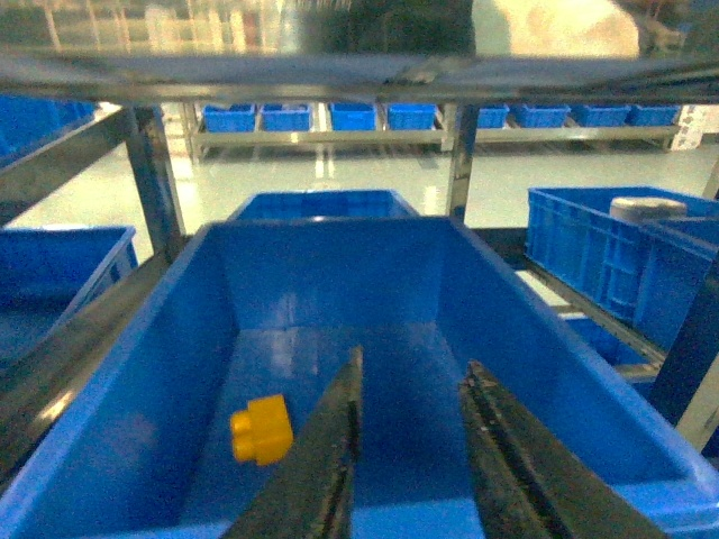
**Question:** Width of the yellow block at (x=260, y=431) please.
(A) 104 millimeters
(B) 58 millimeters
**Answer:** (B)

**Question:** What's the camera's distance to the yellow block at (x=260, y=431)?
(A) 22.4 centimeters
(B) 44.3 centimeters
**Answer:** (B)

